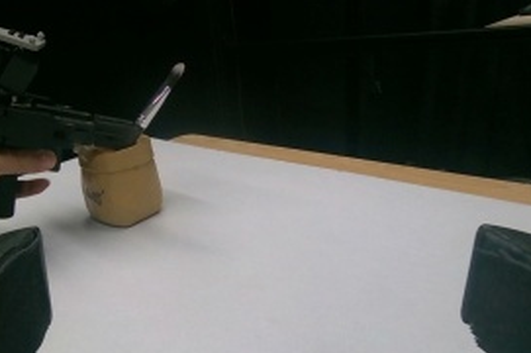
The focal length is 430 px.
**More than 30 mm wide: is that true of the tan cup?**
yes

